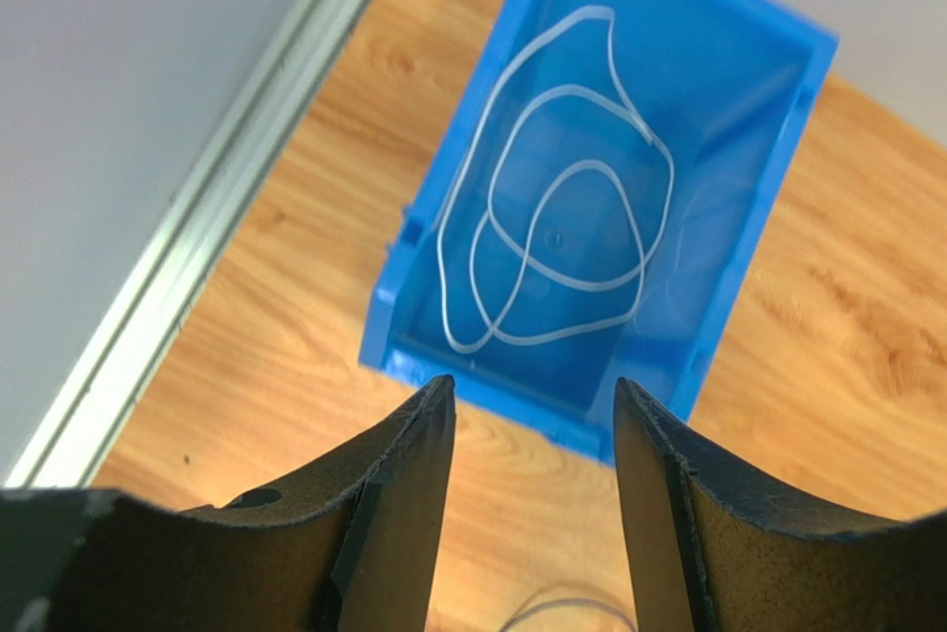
required lateral move for the blue bin located at (635, 105): Right
the blue bin located at (635, 105) depth (from camera): 36.9 cm
